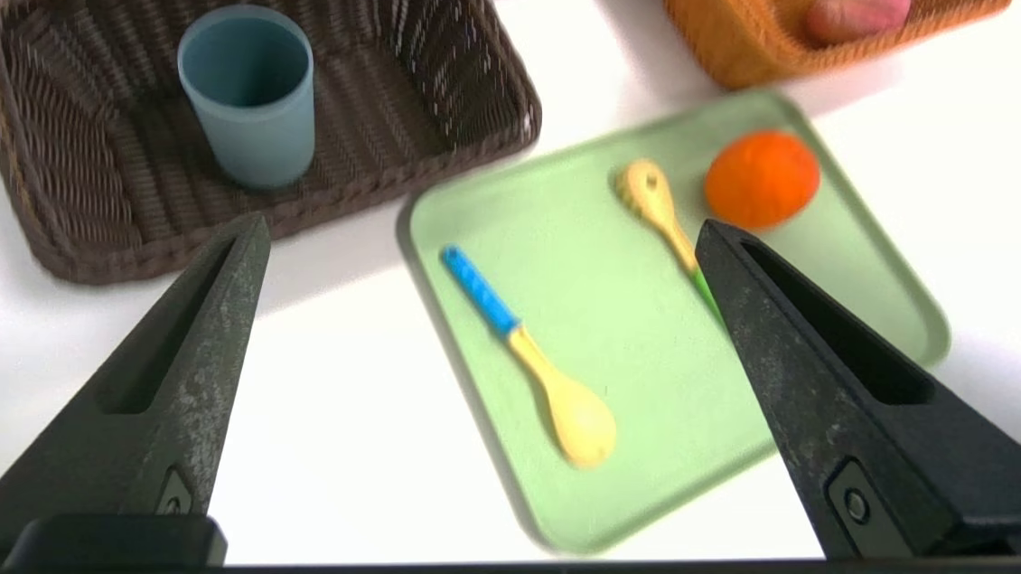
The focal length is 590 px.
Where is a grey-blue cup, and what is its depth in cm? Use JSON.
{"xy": [244, 48], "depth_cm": 35.3}
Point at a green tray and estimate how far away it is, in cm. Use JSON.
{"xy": [576, 263], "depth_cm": 44.2}
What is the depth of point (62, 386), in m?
0.361
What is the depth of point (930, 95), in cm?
57.6
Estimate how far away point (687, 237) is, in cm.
46.4
